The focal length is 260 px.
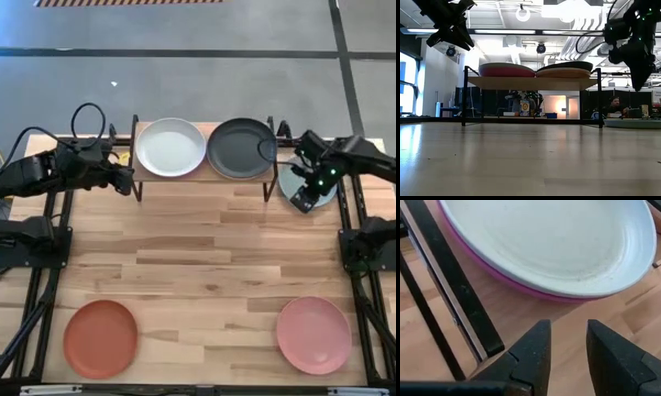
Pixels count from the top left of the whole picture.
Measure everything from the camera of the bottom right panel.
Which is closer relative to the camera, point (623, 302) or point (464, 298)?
point (464, 298)

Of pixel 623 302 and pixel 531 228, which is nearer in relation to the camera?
pixel 531 228

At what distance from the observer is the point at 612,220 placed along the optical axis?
250 millimetres

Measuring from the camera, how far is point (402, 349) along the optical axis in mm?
299

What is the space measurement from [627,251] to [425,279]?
0.25 meters

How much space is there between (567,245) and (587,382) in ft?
0.69

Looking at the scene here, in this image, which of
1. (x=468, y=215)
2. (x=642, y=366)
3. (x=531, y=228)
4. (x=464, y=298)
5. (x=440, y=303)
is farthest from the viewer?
(x=440, y=303)

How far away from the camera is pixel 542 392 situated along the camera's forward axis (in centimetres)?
6.9

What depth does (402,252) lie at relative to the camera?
0.34 metres

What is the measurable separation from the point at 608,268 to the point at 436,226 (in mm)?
134

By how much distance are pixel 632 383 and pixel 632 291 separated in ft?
1.35

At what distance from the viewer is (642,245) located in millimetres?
218

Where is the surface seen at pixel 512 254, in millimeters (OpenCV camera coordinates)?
(-13, -33, 198)

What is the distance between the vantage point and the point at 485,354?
0.15 m

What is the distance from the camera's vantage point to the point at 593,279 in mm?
201

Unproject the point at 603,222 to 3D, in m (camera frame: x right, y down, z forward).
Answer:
(0.073, -0.075, 0.248)

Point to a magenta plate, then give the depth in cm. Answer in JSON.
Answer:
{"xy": [500, 275], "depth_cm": 17.5}

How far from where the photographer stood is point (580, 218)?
243 millimetres

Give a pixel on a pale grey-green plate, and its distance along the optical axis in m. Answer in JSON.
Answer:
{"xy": [540, 212], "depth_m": 0.231}
